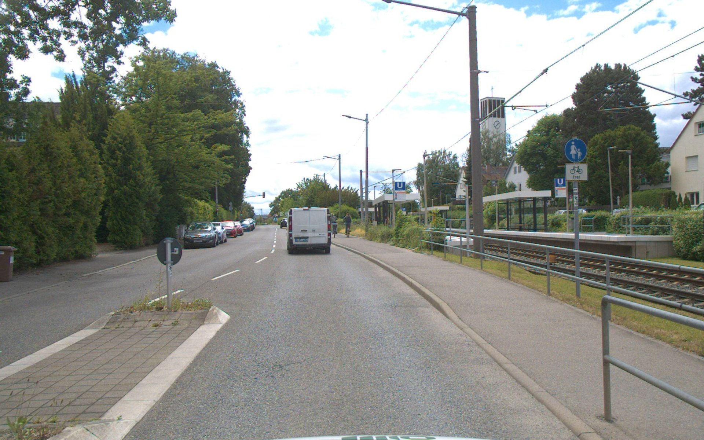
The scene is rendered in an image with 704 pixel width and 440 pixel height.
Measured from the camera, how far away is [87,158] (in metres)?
24.5

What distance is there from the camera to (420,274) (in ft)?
47.6

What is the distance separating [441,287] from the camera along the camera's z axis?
1182 cm

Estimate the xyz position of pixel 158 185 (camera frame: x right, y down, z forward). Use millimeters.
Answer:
(-13810, -2046, 41042)

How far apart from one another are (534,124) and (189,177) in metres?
47.9

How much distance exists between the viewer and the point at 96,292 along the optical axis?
13.5 m

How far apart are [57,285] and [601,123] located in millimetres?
62139

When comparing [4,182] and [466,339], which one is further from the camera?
[4,182]

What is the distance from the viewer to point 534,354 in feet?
21.3

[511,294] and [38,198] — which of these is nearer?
[511,294]

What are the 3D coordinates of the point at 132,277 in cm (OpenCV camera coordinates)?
(-657, 169, 1726)

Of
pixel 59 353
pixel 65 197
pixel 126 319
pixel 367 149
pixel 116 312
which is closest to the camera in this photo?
pixel 59 353

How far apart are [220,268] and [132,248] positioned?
16.1 m

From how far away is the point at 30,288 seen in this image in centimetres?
1541

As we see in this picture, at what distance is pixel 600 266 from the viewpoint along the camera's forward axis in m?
23.4

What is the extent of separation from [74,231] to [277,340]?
18.4 meters

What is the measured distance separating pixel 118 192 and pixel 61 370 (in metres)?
26.9

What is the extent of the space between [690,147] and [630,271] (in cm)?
3615

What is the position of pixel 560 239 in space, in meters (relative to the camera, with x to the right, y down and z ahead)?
(11.98, 1.32, 34.99)

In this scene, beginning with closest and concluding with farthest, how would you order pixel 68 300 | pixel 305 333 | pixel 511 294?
1. pixel 305 333
2. pixel 511 294
3. pixel 68 300

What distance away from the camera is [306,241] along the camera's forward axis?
2465 cm

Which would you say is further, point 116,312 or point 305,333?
point 116,312

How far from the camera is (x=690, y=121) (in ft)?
166
